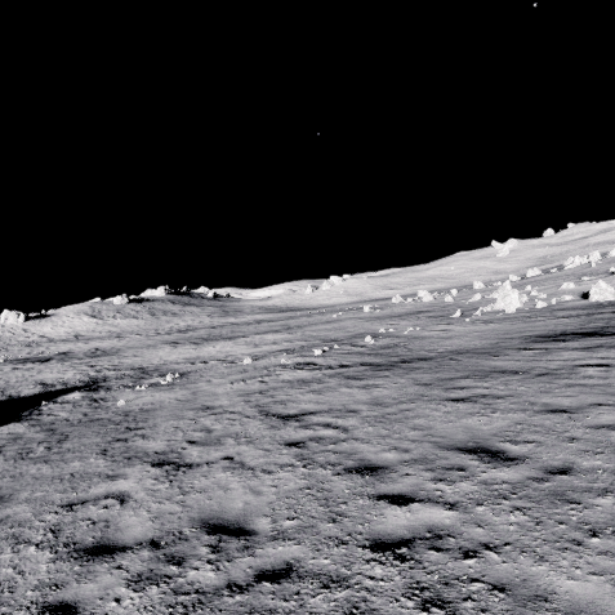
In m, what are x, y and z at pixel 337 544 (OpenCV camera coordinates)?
(0.35, 2.80, 4.59)

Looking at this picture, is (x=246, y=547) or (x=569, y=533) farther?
(x=246, y=547)

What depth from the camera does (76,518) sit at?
652 cm

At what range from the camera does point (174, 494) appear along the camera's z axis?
6.82 metres

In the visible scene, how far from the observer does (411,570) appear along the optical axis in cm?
394

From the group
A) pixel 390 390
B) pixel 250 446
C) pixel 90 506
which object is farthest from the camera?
pixel 390 390

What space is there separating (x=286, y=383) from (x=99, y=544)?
973 centimetres

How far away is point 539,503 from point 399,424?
381cm

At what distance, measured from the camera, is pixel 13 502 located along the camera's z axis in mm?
7816

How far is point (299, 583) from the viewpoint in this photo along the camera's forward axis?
4.03 metres

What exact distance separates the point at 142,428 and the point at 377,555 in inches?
376

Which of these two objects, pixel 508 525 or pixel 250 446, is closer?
pixel 508 525

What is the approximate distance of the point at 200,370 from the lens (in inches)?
891

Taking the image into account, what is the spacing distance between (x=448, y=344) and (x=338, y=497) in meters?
13.3

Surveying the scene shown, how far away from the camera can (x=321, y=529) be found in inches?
196

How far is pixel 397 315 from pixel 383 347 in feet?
60.6

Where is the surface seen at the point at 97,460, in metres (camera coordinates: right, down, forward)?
(-4.93, 3.66, 9.55)

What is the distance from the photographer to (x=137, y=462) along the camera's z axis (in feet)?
29.3

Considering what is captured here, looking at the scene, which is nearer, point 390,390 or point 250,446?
point 250,446

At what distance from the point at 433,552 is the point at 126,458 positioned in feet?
25.0

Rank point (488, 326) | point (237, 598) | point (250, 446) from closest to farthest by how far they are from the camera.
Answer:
point (237, 598)
point (250, 446)
point (488, 326)

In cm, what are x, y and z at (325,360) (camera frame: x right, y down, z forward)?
(85, 254, 1881)

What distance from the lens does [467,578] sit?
3704 millimetres
